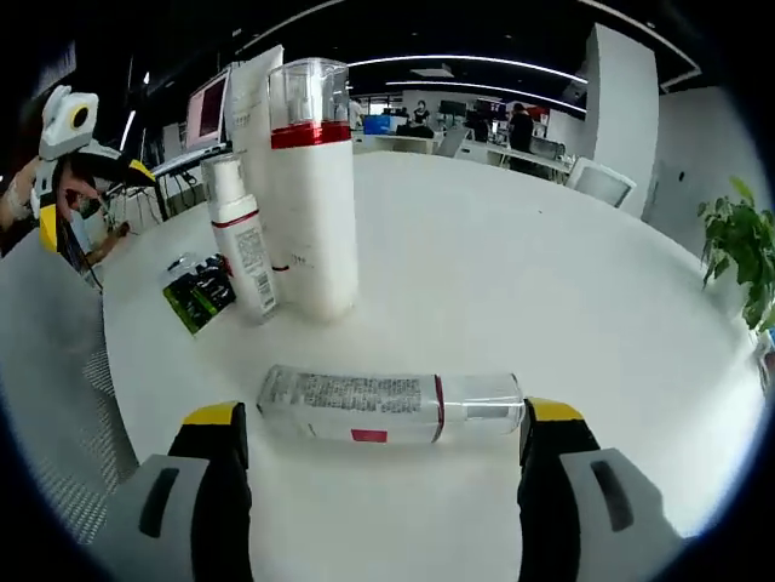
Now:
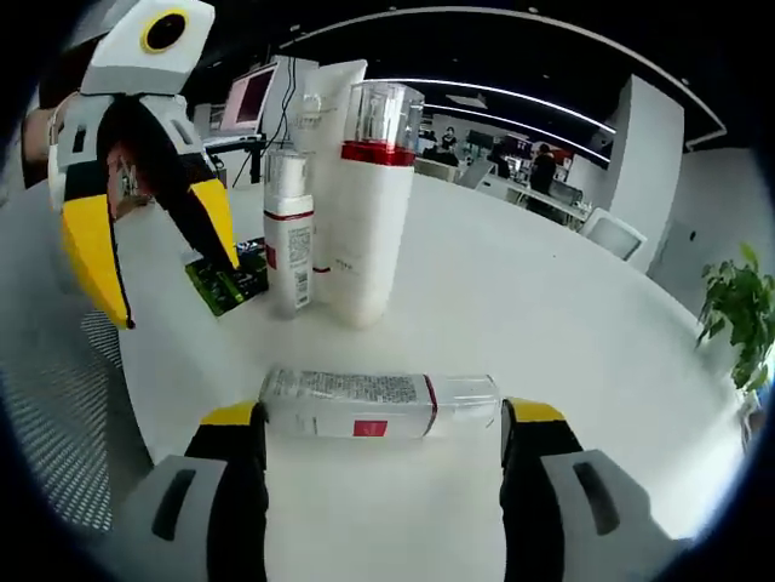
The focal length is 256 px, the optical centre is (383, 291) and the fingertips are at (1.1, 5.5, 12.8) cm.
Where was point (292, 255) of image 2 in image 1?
[245, 259]
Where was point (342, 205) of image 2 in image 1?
[281, 197]
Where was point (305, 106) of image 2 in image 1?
[234, 106]
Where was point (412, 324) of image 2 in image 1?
[387, 309]
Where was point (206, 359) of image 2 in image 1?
[187, 377]
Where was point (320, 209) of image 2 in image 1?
[264, 206]
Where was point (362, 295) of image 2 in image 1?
[321, 287]
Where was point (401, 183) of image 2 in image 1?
[338, 161]
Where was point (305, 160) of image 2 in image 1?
[239, 160]
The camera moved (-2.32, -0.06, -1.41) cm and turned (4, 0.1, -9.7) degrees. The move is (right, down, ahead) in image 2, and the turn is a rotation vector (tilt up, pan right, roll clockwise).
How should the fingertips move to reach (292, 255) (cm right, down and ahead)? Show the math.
Same point in image 1: (245, 259)
Lens distortion: too large to triangulate
Depth by eye ≈ 15.7 cm
Right of the camera ≈ -5.9 cm
Down from the camera ≈ -2.4 cm
Offset = (right, down, depth) - fingertips = (-5.9, -2.4, 15.7) - (1.1, 5.5, 12.8) = (-7.0, -7.9, 2.9) cm
Would closing now pinch that exact spot? no
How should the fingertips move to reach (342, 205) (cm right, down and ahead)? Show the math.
Same point in image 1: (281, 197)
Lens distortion: too large to triangulate
Depth by eye ≈ 14.6 cm
Right of the camera ≈ -2.5 cm
Down from the camera ≈ -5.2 cm
Offset = (right, down, depth) - fingertips = (-2.5, -5.2, 14.6) - (1.1, 5.5, 12.8) = (-3.6, -10.7, 1.8) cm
Would closing now pinch that exact spot? no
